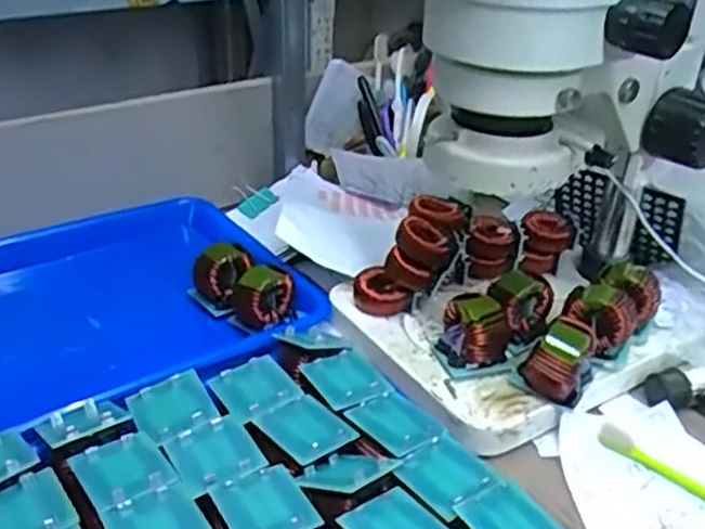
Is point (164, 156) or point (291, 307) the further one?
point (164, 156)

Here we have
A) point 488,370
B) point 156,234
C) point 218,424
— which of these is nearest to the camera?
point 218,424

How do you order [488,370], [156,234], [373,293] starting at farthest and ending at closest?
[156,234]
[373,293]
[488,370]

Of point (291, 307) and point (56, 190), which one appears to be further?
point (56, 190)

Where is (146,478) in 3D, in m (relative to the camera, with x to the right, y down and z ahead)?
(-0.110, 0.114, 0.393)

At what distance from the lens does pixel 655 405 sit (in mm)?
533

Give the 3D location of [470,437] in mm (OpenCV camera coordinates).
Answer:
(77, 113, 482)

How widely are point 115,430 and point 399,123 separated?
1.629 feet

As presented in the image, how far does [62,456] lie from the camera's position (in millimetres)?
405

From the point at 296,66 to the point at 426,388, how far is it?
40.5 cm

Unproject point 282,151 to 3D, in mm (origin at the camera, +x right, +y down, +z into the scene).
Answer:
(-78, -125, 819)

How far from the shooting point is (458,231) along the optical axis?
60.7 cm

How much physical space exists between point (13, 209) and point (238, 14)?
97.1cm

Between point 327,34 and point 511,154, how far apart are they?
1.20 meters

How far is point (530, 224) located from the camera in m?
0.64

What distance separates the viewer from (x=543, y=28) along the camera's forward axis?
1.357 feet

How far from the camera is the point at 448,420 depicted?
1.618 ft

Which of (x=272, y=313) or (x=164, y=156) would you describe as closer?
(x=272, y=313)

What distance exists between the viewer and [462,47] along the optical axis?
423mm

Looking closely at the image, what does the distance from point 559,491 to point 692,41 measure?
1.089 ft

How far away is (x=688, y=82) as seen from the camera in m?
0.55

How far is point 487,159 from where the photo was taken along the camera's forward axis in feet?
1.50

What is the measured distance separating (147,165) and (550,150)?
0.45 meters
